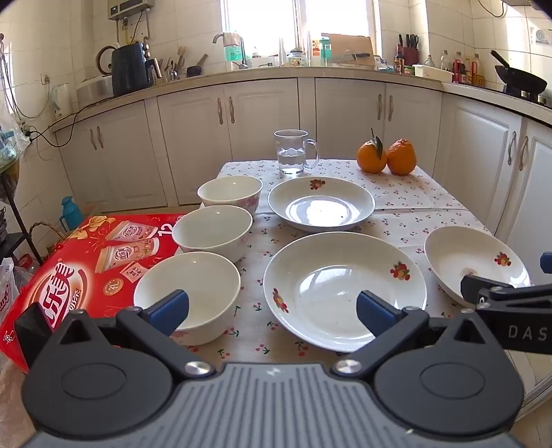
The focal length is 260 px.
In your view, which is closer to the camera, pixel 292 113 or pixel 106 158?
pixel 292 113

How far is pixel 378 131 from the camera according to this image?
4.050 feet

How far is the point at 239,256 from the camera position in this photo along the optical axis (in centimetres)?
33.5

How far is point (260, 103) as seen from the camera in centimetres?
117.9

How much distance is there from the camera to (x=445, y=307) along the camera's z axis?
9.80 inches

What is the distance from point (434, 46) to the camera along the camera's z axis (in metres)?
1.070

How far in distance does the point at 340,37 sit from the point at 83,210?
2097 millimetres

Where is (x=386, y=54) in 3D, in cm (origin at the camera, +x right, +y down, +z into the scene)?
(78.1, -122.6, 133.9)

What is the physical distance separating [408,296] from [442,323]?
197 millimetres

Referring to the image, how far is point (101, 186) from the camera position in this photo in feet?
4.675

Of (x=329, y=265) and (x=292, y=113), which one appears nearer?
(x=329, y=265)

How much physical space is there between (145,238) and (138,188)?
1.185 meters

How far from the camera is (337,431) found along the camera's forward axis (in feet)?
0.125

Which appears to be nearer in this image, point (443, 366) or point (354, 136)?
point (443, 366)

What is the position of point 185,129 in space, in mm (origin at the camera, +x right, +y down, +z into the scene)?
(-473, -551, 1247)

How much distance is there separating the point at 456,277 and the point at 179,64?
1849mm

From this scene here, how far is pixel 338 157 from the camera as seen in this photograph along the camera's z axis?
132.9cm

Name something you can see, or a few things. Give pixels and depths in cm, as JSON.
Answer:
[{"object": "red carton", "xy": [86, 269], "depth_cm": 38.5}]
